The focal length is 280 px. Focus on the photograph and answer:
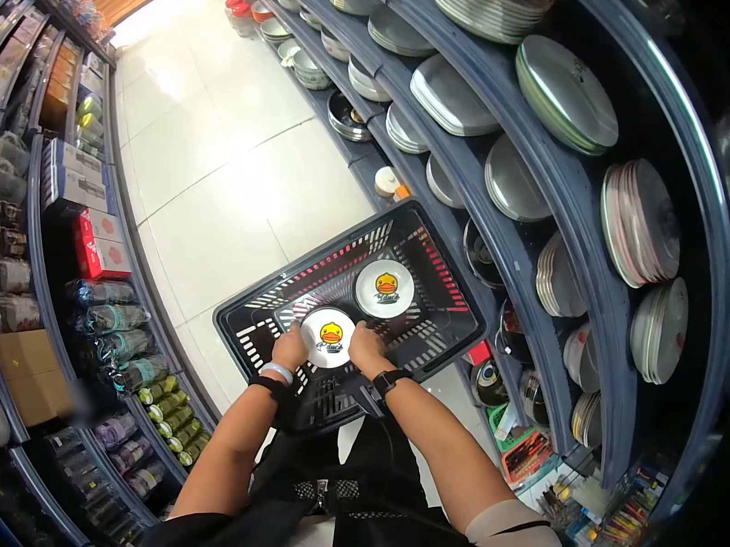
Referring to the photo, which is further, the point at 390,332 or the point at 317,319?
the point at 390,332

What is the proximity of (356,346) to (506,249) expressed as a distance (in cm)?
37.5

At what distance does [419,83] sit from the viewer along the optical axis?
0.490 meters

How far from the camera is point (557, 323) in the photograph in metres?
0.565

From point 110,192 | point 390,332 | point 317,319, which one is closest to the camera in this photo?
point 317,319

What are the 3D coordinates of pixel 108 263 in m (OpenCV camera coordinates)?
(-1.085, -0.020, 0.821)

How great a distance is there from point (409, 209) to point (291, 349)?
0.350 m

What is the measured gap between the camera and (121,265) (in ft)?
2.952

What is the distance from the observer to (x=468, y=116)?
0.516 m

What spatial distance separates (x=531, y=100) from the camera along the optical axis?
0.277 m

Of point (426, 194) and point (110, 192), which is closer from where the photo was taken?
point (426, 194)

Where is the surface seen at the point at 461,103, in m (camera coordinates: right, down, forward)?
(0.233, -0.384, 0.532)

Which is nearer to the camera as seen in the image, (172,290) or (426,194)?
(426,194)

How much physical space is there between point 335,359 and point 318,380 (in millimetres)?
164

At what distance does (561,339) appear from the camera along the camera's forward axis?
57.0 cm

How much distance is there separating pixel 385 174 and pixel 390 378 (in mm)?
779

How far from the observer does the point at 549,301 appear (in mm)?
508

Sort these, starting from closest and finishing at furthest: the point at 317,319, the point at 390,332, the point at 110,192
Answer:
the point at 317,319 → the point at 390,332 → the point at 110,192

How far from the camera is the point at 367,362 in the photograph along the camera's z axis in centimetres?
49.8

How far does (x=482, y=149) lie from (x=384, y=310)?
0.428m

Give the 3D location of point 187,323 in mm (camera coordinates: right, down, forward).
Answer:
(-840, 257, 1139)

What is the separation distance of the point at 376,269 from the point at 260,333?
308 mm

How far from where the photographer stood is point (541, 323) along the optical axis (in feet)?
1.860
